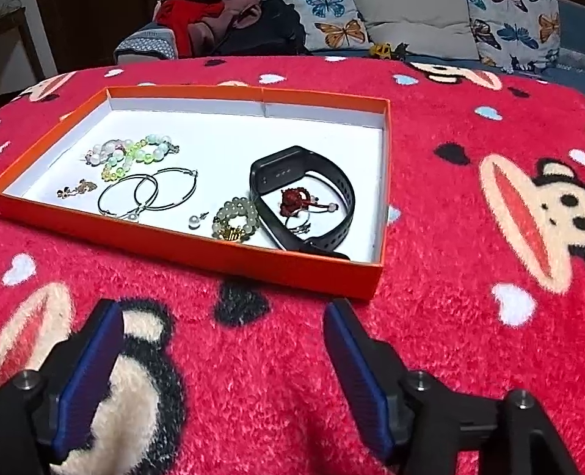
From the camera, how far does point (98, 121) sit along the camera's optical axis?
349 millimetres

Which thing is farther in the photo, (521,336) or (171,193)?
(171,193)

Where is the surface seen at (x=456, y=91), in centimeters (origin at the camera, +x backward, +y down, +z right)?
(-38.9, -16.4, 20.0)

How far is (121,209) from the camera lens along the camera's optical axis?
0.824 ft

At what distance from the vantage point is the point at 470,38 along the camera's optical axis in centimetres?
144.0

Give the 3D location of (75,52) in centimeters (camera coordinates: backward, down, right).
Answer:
(-202.1, -127.6, -145.3)

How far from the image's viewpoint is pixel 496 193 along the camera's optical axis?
0.868 feet

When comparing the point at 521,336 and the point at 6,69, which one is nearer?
the point at 521,336

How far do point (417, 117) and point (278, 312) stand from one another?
251 mm

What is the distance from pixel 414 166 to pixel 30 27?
2.710 m

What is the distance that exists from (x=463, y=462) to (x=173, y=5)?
1.582 m

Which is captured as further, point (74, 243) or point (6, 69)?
point (6, 69)

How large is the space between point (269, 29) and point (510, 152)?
1.286 metres

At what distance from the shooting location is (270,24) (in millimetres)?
1323

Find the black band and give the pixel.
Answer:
(302, 203)

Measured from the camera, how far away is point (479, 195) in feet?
0.865

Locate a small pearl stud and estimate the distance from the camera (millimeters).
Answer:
(193, 221), 236 millimeters

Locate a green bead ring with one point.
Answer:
[238, 215]

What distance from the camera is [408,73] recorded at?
425mm

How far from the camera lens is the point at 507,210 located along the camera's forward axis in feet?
0.820
